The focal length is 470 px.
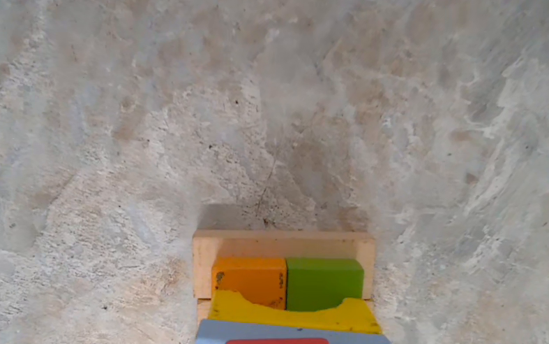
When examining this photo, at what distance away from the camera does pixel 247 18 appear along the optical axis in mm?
196

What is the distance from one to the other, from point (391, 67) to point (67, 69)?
0.424 feet

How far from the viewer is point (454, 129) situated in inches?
8.01

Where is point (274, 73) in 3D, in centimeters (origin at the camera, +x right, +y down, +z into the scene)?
(0.0, -3.5, 19.8)

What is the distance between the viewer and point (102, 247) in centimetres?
20.1

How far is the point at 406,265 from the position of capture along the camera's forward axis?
0.208 meters

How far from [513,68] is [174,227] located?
0.155 metres

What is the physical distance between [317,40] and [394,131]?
0.154ft

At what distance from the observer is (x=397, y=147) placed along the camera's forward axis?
0.666 ft

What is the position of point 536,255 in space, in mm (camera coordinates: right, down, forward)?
(119, 37, 210)

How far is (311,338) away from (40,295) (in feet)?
0.441

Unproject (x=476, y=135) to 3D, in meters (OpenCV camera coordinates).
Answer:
(0.086, -0.012, 0.204)

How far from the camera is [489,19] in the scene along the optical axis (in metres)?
0.201

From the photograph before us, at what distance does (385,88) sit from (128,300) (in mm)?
139

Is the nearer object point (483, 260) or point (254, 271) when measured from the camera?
point (254, 271)

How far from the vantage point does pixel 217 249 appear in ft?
0.617

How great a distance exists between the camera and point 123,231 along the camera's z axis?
0.658ft

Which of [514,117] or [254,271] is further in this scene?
[514,117]

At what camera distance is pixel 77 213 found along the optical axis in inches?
7.84

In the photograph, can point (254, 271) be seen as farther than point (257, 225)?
No

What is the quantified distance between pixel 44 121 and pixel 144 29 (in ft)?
0.173
